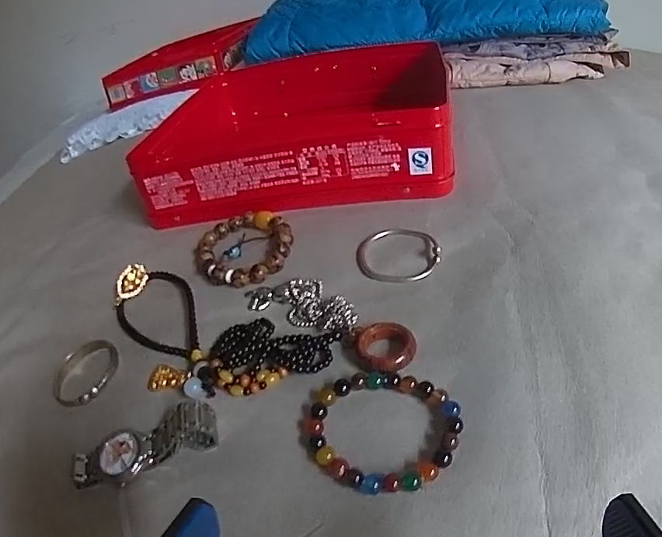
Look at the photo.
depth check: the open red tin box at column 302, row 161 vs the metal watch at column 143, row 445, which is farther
The open red tin box
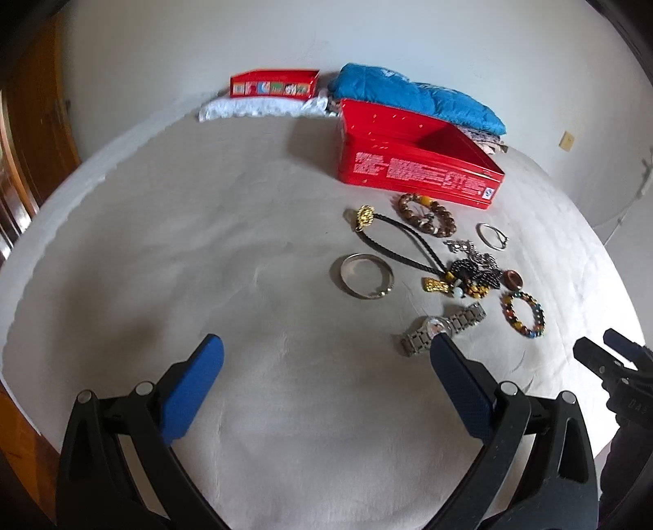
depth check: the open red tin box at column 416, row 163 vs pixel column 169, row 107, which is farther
Pixel column 169, row 107
